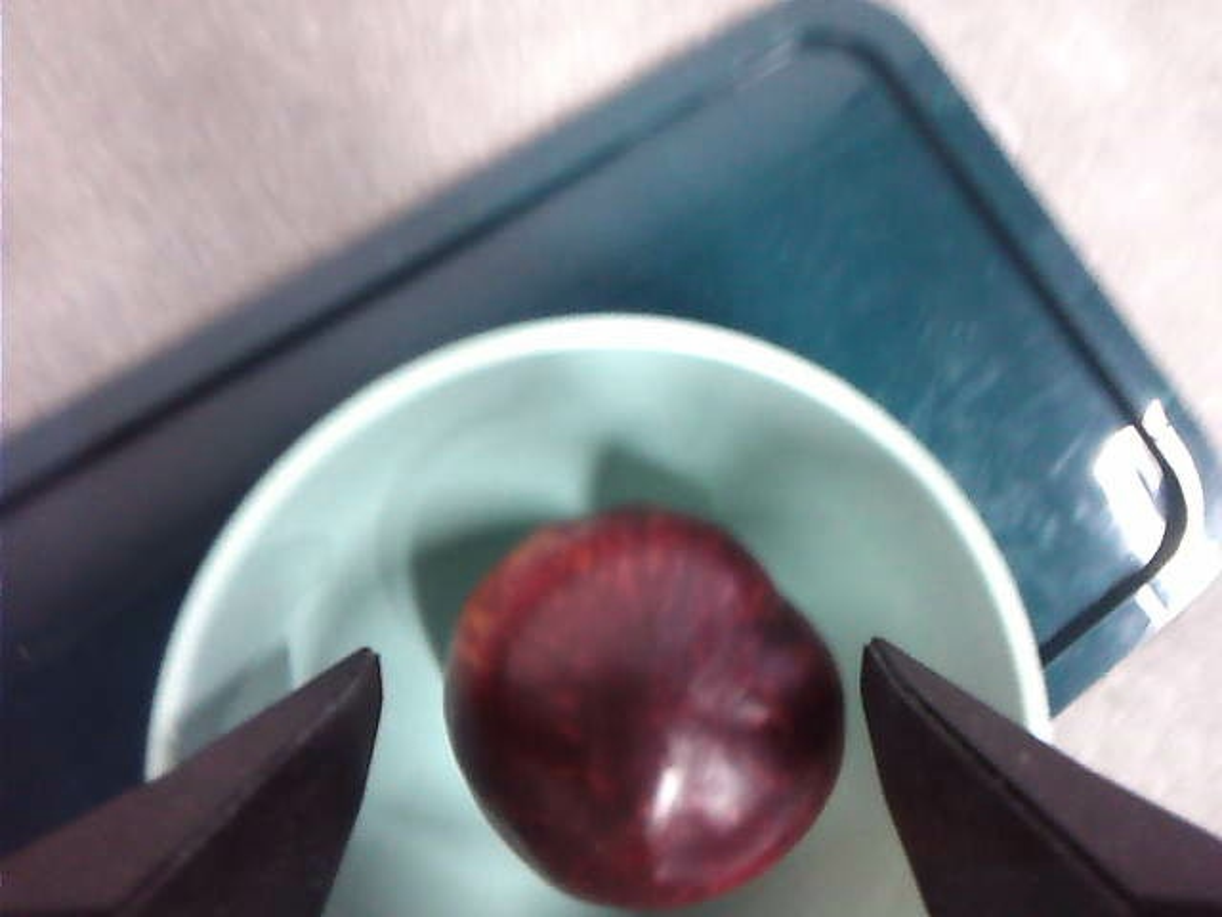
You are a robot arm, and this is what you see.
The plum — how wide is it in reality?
Roughly 52 millimetres.
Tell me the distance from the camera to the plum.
112 millimetres from the camera.
